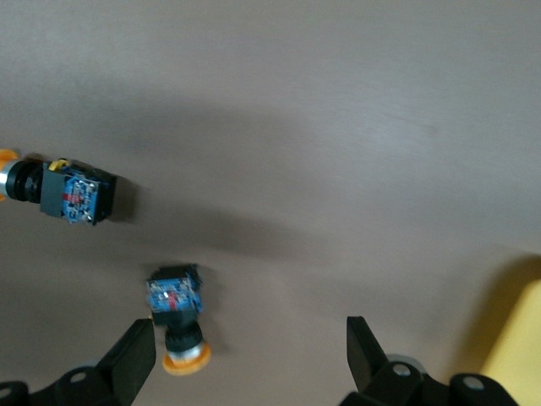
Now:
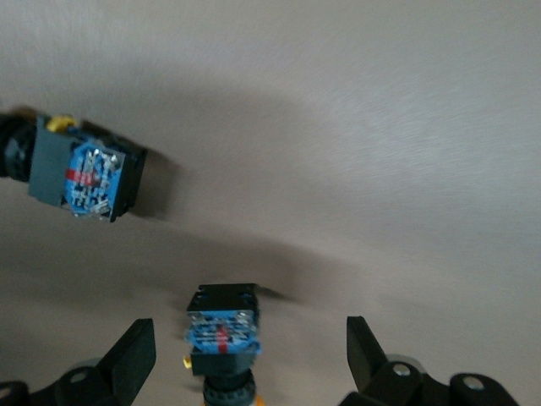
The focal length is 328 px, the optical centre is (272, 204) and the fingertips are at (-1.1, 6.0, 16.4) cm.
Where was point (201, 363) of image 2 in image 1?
[160, 318]
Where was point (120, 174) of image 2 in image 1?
[96, 195]
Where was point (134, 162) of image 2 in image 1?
[107, 186]
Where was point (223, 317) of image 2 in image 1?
[170, 284]
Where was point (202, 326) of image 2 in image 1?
[157, 292]
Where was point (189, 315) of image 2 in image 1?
[149, 284]
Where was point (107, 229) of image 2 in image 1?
[91, 231]
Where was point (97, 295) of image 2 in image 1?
[88, 276]
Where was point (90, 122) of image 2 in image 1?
[77, 161]
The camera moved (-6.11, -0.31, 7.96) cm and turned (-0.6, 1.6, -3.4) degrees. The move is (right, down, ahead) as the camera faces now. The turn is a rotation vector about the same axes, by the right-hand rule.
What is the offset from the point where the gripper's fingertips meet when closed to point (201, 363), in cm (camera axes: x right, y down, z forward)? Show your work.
Same point in image 1: (160, 318)
Lens distortion: small
With the camera's turn undone = (160, 318) rotated by (0.6, -1.6, 3.4) degrees = (144, 308)
Disparity in x = 144 - 201 = -57 px
Pixels from centre = 144 - 272 = -128 px
Depth = (focal length * move right - pixels from centre * move ahead) / disparity = (328 * (-6.11) - (-128) * 7.96) / (-57) = (-2004.08 - (-1018.88)) / (-57) = -985.2 / (-57) = 17.3 cm
Right of the camera = (x - centre x) * depth / focal length = (201 - 272) * 17.3 / 328 = -3.7 cm
Down from the camera = (y - centre y) * depth / focal length = (363 - 204) * 17.3 / 328 = 8.4 cm
Offset = (right, down, depth) - fingertips = (-3.7, 8.4, 17.3) - (-1.1, 6.0, 16.4) = (-2.6, 2.4, 0.9) cm
Would the fingertips close on that exact spot? no
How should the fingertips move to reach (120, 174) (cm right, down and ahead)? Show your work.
Same point in image 1: (96, 195)
Lens distortion: small
With the camera's turn undone = (96, 195) rotated by (0.6, -1.6, 3.4) degrees = (85, 181)
Disparity in x = 85 - 120 = -35 px
Pixels from centre = 85 - 272 = -187 px
Depth = (focal length * move right - pixels from centre * move ahead) / disparity = (328 * (-6.11) - (-187) * 7.96) / (-35) = (-2004.08 - (-1488.52)) / (-35) = -515.56 / (-35) = 14.7 cm
Right of the camera = (x - centre x) * depth / focal length = (120 - 272) * 14.7 / 328 = -6.8 cm
Down from the camera = (y - centre y) * depth / focal length = (174 - 204) * 14.7 / 328 = -1.3 cm
Offset = (right, down, depth) - fingertips = (-6.8, -1.3, 14.7) - (-1.1, 6.0, 16.4) = (-5.7, -7.3, -1.7) cm
Would the fingertips close on that exact spot? no
